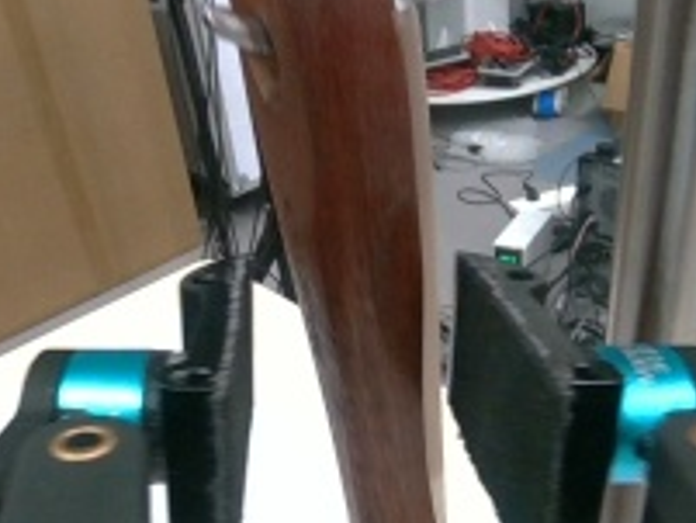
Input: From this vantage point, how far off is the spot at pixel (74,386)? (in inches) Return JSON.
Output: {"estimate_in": 3.1}
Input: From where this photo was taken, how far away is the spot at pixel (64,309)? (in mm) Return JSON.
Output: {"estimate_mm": 2109}
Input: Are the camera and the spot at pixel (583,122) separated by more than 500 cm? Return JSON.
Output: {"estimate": false}
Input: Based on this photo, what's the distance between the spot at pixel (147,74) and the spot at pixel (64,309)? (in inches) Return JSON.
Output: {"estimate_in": 28.1}
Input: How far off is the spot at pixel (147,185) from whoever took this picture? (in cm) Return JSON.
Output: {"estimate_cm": 219.4}
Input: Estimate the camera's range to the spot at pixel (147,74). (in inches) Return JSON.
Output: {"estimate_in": 82.6}
